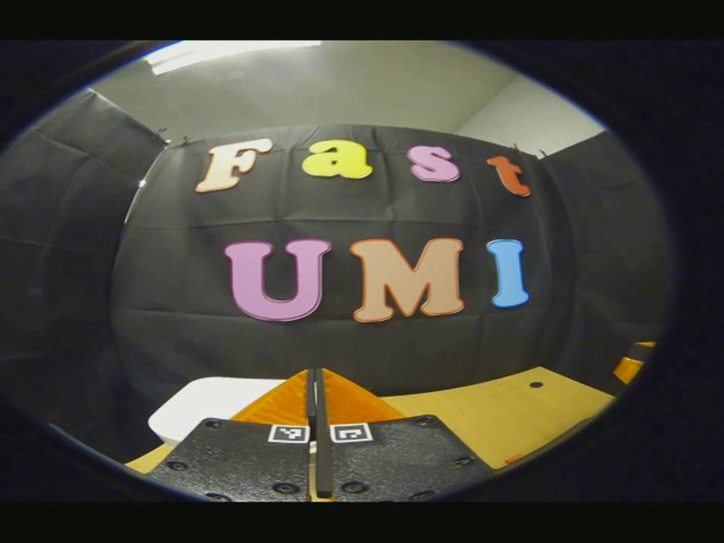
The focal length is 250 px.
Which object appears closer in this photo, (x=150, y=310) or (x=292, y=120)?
(x=150, y=310)

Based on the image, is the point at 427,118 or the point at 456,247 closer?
the point at 456,247

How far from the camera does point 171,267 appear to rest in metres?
0.61

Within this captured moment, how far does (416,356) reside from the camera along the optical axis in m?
0.67

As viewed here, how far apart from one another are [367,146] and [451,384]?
955mm

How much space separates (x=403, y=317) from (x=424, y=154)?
63.4 centimetres

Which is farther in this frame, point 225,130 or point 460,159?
point 225,130

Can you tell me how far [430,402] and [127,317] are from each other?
3.720 ft

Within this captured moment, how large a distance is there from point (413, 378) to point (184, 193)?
1.07 m

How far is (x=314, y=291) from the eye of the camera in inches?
25.45

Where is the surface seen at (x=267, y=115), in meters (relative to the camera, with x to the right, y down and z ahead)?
(-0.735, -1.574, 1.541)

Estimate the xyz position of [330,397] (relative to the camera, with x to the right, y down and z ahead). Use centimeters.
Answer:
(-1.2, 6.9, 9.9)

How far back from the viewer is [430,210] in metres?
0.69

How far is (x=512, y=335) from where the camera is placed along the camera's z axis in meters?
0.69

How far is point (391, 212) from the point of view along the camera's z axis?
0.69 metres

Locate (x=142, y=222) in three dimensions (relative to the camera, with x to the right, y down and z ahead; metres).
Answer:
(-0.826, -0.225, 0.601)

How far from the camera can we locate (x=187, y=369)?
59.4 centimetres

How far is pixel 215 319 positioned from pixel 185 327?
0.434ft

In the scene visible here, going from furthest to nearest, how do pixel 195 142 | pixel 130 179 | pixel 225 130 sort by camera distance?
pixel 225 130, pixel 195 142, pixel 130 179

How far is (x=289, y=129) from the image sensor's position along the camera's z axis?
730 millimetres

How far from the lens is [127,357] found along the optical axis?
533 millimetres

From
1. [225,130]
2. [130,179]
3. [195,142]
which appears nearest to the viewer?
[130,179]

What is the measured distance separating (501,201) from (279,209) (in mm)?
764
